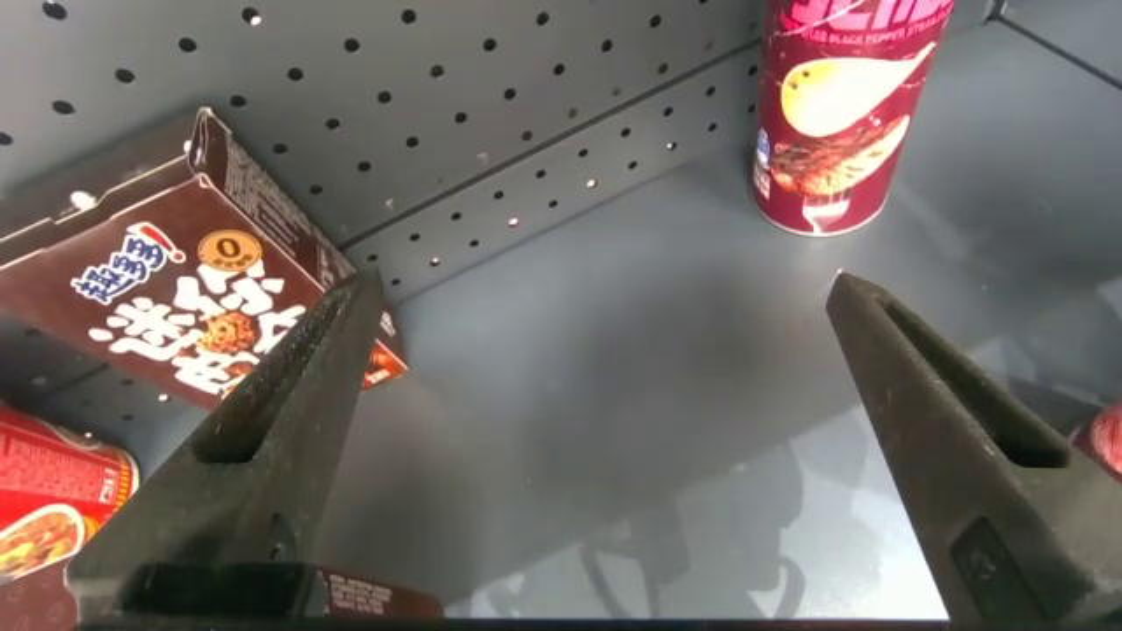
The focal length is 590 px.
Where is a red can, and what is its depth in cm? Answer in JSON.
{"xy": [851, 46], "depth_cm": 19.6}
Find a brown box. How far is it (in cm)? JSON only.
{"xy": [169, 274], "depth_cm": 21.1}
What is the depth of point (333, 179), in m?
0.260
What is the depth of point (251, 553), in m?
0.072
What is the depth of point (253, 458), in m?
0.078
